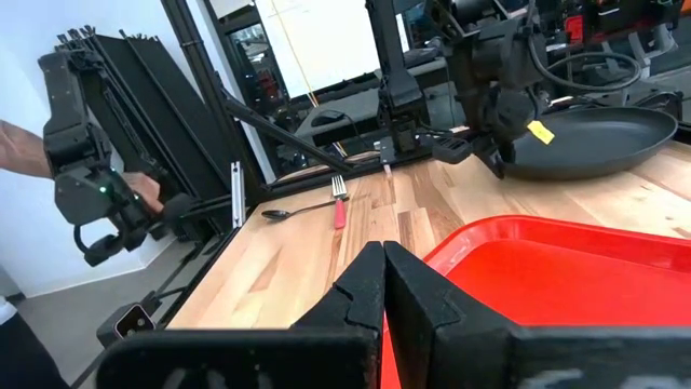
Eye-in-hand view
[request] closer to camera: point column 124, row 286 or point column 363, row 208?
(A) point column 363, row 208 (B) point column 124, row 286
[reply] A
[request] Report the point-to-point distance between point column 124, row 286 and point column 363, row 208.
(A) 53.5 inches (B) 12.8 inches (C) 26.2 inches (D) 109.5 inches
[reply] D
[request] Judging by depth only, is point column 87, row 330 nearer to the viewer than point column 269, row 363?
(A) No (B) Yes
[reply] A
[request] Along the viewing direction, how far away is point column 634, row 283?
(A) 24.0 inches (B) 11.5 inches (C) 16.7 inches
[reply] B
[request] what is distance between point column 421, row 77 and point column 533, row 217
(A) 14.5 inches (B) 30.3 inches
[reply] B
